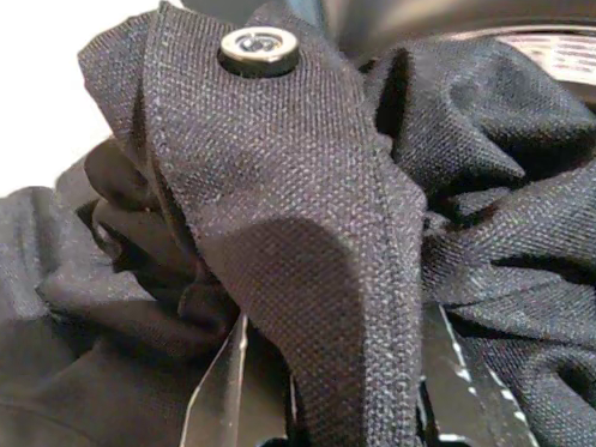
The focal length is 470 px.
**In this image, which is closer: the metal snap button at 257,50 or the point at 458,30?**
metal snap button at 257,50

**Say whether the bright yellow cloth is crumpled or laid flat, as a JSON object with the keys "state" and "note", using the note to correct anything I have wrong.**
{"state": "crumpled", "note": "The cloth is black, not bright yellow."}

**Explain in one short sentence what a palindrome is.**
A palindrome is a word or phrase that reads the same forwards and backwards.

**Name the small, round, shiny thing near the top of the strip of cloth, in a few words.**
A metal snap button

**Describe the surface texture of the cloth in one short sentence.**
The cloth has a fine, visible weave of small crossing threads.

